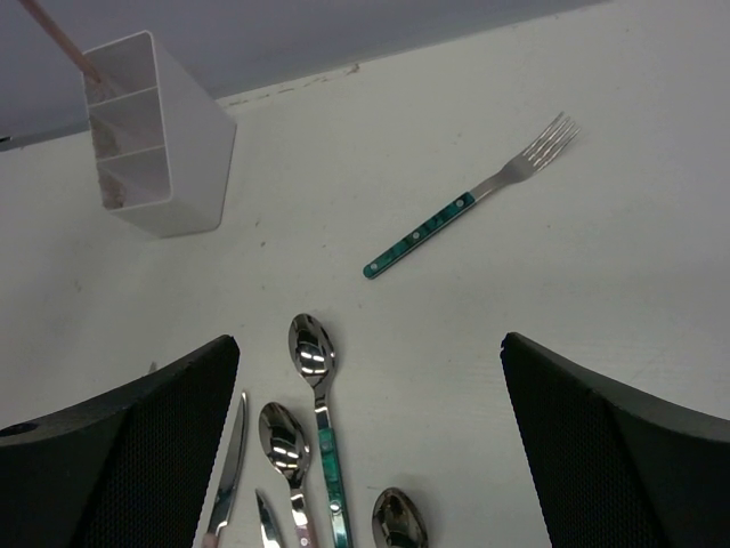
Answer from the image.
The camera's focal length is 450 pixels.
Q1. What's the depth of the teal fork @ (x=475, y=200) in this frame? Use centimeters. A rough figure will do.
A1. Around 38 cm.

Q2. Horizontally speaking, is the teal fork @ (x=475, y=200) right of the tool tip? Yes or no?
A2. Yes.

